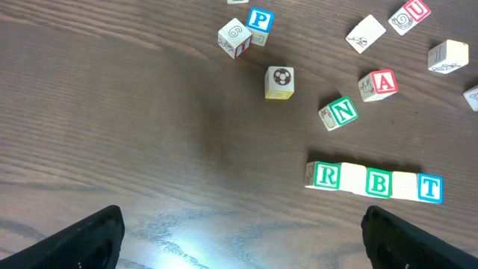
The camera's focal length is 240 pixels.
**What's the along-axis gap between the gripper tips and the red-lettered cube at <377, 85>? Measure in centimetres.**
21.9 cm.

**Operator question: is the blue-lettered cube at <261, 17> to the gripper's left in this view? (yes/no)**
No.

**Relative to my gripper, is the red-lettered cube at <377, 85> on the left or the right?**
Right.

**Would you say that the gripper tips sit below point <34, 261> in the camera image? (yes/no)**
No.

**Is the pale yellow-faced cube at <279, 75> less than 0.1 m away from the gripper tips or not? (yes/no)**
No.

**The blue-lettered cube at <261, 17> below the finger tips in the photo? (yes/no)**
No.

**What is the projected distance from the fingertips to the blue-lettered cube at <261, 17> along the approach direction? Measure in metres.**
0.258 m.

